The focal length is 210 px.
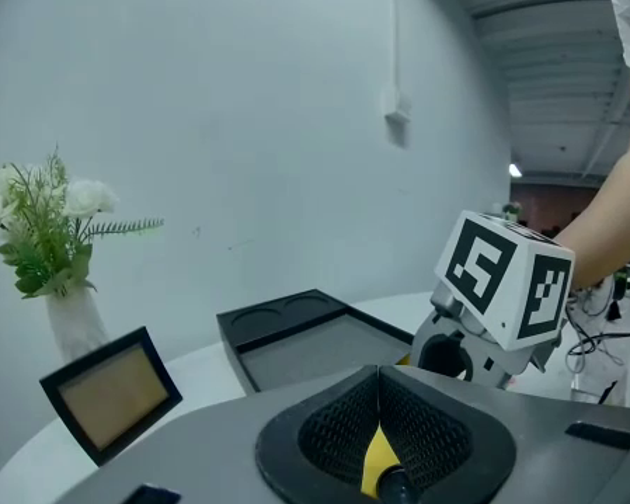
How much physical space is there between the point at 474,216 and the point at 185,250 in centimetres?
43.0

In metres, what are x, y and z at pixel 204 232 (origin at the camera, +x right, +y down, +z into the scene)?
(-0.205, -0.037, 0.390)

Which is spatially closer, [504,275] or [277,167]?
[504,275]

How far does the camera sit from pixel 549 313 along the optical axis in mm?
77

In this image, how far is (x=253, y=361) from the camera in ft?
0.841

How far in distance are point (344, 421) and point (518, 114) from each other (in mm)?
3485

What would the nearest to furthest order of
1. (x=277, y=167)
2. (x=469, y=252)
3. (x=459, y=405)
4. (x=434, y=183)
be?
(x=459, y=405), (x=469, y=252), (x=277, y=167), (x=434, y=183)

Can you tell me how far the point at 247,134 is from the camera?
0.399 m

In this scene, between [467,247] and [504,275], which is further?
[467,247]

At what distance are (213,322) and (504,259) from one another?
468 millimetres

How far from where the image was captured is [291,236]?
0.482 meters

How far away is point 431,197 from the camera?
29.46 inches

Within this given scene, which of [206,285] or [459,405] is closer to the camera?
[459,405]

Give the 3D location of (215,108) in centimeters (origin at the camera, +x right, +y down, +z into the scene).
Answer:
(-19.6, -26.2, 35.8)

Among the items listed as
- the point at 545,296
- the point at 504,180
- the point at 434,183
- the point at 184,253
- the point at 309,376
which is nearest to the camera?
the point at 545,296

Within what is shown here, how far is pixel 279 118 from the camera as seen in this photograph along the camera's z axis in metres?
0.422

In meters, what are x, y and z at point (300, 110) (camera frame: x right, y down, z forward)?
(-0.045, -0.316, 0.440)

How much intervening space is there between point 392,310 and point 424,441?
47.0 cm

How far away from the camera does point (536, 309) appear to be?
76mm

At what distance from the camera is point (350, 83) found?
0.483 metres

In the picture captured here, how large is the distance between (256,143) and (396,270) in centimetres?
56.2

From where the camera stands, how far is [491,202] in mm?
1206

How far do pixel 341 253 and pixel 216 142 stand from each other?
1.234ft
